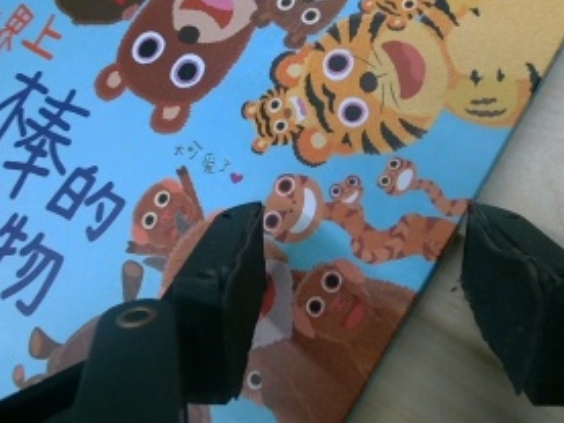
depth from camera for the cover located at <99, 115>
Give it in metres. 0.162 m or so.
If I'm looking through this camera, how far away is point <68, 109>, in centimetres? Depth: 16.7 cm.
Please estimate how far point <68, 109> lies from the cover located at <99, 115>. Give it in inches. I get 0.5 in.
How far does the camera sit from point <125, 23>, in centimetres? Close to 16.8 cm.
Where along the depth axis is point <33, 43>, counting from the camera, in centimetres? I'd estimate 17.9 cm.
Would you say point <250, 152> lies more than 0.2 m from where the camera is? No
